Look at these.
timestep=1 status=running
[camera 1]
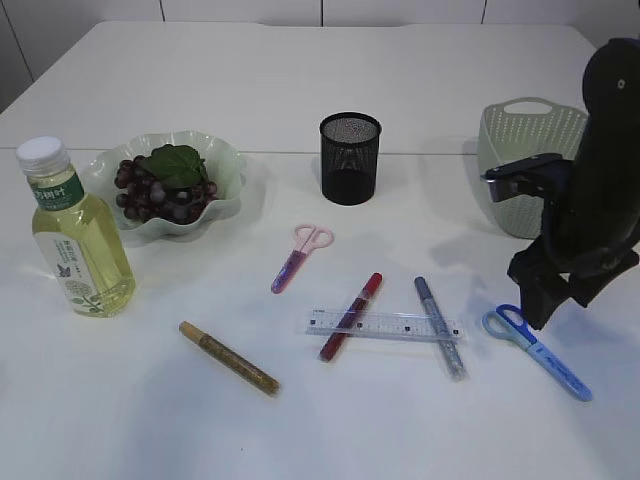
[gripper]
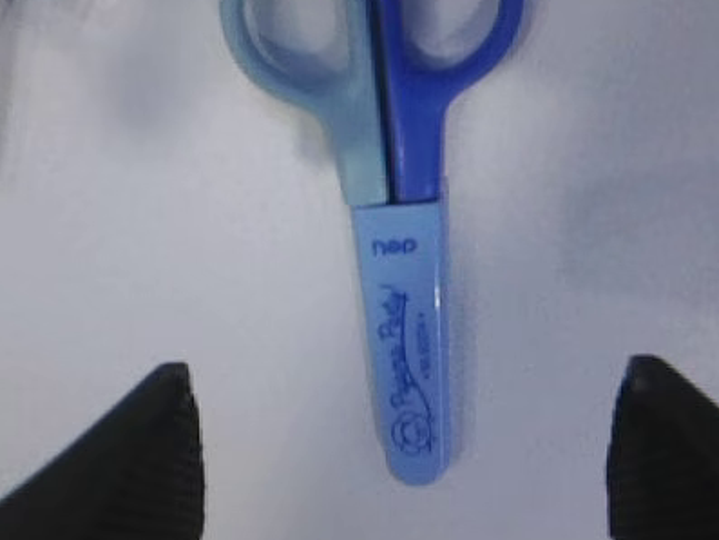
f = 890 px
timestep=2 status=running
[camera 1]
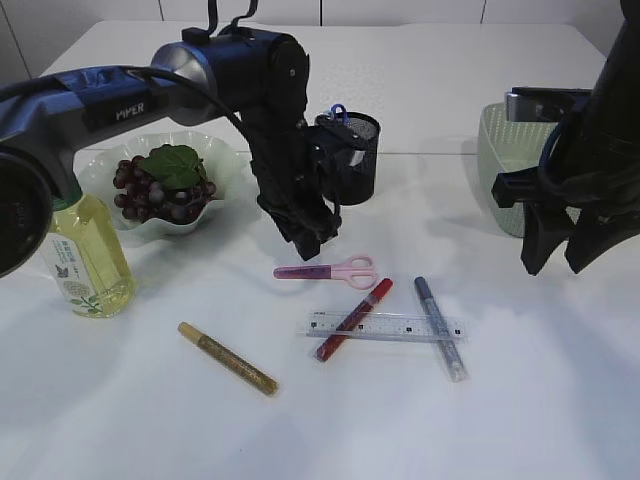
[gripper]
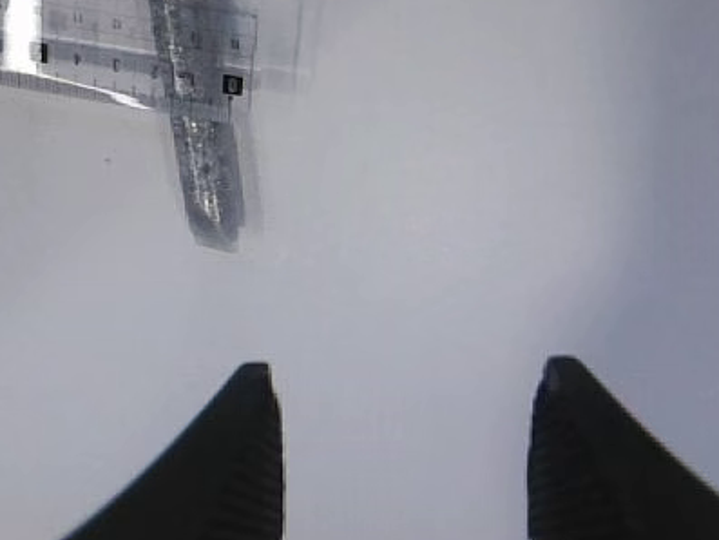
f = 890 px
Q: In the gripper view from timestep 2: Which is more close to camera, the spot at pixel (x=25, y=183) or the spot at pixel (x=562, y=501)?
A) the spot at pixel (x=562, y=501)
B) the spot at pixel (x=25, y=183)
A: A) the spot at pixel (x=562, y=501)
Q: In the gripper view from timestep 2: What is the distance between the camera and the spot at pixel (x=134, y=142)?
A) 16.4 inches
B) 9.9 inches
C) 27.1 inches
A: B) 9.9 inches
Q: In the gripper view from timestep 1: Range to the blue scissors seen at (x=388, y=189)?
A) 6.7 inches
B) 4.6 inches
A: A) 6.7 inches
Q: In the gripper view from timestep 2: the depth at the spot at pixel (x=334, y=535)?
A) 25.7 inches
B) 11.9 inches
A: B) 11.9 inches
